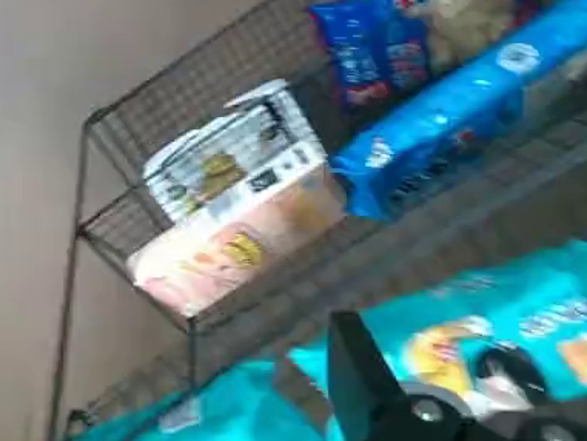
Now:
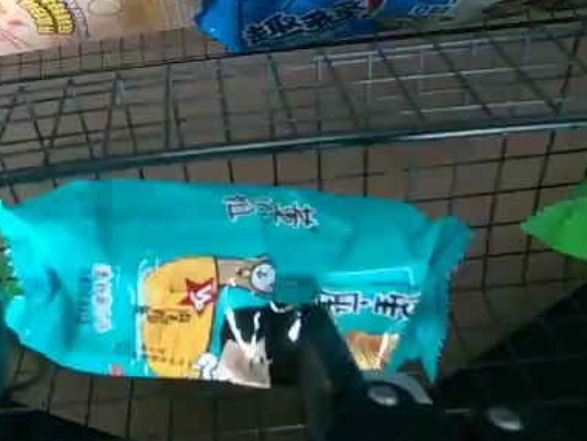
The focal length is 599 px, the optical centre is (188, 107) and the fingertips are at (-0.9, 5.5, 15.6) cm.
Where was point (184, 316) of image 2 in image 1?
[443, 370]
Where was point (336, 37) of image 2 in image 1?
[456, 174]
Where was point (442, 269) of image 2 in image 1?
out of view
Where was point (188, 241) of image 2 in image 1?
[419, 325]
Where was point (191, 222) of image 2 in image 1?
[415, 314]
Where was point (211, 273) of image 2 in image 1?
[444, 335]
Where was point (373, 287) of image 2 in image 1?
[554, 305]
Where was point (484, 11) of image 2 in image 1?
[553, 106]
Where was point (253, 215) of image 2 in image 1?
[450, 294]
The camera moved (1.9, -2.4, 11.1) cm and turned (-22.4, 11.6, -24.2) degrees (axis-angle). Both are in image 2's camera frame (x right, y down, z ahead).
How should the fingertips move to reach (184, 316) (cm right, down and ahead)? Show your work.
In image 1: (443, 370)
Lens distortion: small
With the camera's turn undone = (443, 370) rotated by (22.4, -11.6, 24.2) degrees = (229, 165)
Shift in y = 165 - 316 = -151 px
Pixels from centre = 165 - 107 = 58 px
Depth = (focal length * move down - pixels from centre * move ahead) / shift = (599 * (-2.4) - 58 * 11.1) / (-151) = (-1437.6 - 643.8) / (-151) = -2081.4 / (-151) = 13.8 cm
Right of the camera = (x - centre x) * depth / focal length = (184 - 188) * 13.8 / 599 = -0.1 cm
Down from the camera = (y - centre y) * depth / focal length = (316 - 107) * 13.8 / 599 = 4.8 cm
From the fingertips = (right, down, depth) - fingertips = (-0.1, 4.8, 13.8) - (-0.9, 5.5, 15.6) = (0.8, -0.7, -1.8) cm
Between the fingers? yes
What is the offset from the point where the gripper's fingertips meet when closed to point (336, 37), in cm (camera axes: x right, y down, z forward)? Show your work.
In image 1: (456, 174)
Lens distortion: small, but the parallax is too slight for a reliable depth
Depth: about 33.2 cm
Right of the camera = (x - centre x) * depth / focal length = (336 - 188) * 33.2 / 599 = 8.2 cm
Down from the camera = (y - centre y) * depth / focal length = (37 - 107) * 33.2 / 599 = -3.9 cm
From the fingertips = (right, down, depth) - fingertips = (8.2, -3.9, 33.2) - (-0.9, 5.5, 15.6) = (9.1, -9.4, 17.6) cm
Between the fingers? no
